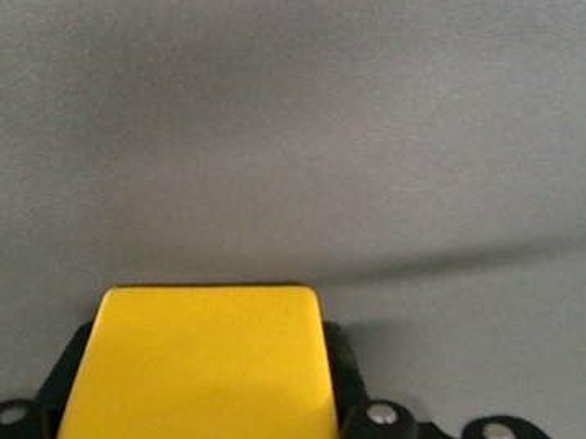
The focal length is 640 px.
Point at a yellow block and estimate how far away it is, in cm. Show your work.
Pixel: (200, 420)
Endpoints: (66, 409), (334, 409)
Apparent size = 334 - 66 = 268 px
Physical size ≈ 4.8 cm
Depth = focal length × physical size / apparent size = 640 × 4.8 / 268 = 11.5 cm
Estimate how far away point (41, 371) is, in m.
0.154
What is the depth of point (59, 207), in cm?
13.9
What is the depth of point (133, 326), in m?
0.131
